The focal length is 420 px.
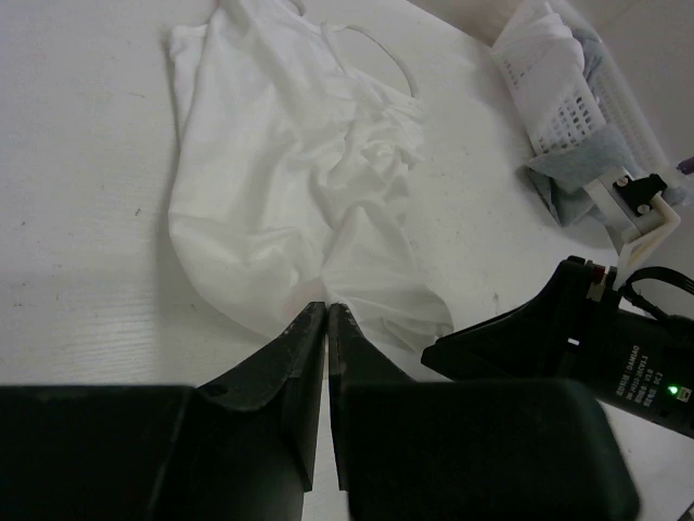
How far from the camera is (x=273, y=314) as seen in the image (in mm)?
261

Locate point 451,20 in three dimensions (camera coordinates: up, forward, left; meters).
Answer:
(0.378, 0.642, -0.173)

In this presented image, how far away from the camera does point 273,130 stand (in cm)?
33.4

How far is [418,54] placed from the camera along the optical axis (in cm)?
52.8

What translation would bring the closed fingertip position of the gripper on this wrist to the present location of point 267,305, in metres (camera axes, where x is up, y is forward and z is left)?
(-0.007, 0.111, 0.039)

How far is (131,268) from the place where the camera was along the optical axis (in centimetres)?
23.3

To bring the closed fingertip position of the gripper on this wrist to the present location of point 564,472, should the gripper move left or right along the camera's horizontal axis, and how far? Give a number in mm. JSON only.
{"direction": "right", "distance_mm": 21}

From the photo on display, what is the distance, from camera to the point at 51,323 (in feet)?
0.664

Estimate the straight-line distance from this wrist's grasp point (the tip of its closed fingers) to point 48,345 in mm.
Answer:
143

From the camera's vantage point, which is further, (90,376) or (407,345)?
(407,345)

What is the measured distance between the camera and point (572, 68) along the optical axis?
54.4 cm

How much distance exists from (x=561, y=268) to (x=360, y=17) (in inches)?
15.23

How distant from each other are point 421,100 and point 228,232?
0.325 m

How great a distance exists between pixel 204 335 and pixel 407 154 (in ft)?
0.932

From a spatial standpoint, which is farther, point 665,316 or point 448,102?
point 448,102

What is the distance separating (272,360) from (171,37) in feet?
1.010

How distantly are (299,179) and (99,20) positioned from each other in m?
0.170

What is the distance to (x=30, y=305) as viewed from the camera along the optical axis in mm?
200

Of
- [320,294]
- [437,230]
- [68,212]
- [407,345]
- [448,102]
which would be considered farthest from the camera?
[448,102]

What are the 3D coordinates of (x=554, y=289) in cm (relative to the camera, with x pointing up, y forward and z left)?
(-1.3, 24.1, -12.4)

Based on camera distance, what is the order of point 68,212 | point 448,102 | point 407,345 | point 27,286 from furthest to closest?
point 448,102, point 407,345, point 68,212, point 27,286

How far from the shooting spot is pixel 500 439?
31 millimetres

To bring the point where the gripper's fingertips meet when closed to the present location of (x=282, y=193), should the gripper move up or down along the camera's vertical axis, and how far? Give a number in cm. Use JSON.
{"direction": "up", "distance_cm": 7.1}

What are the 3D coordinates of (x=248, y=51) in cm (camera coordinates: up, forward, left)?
(18.0, 35.2, 7.6)

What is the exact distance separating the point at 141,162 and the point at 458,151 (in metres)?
0.359

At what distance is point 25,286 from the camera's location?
0.202 metres

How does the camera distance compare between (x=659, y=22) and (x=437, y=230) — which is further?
(x=659, y=22)
